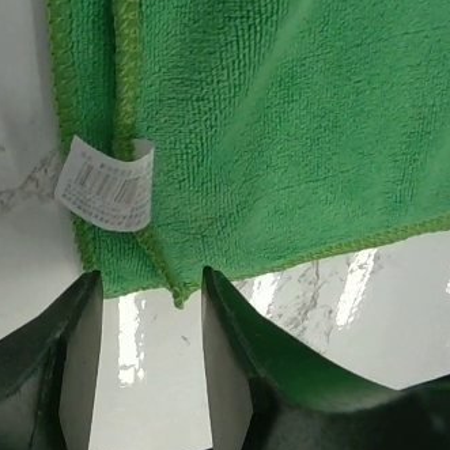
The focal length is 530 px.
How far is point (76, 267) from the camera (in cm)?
16.0
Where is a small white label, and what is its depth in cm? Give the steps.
Pixel: (106, 189)
Edges: (59, 181), (152, 187)
Size in the image = sqrt((152 - 59)**2 + (187 - 181)**2) = 93 px
Actual size ~ 2.4 cm
Distance from the camera = focal length * actual size / size in the image = 530 * 2.4 / 93 = 13.7 cm
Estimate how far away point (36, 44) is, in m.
0.120
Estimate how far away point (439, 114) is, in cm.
16.3
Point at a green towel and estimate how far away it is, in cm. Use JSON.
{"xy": [344, 65], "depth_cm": 14.4}
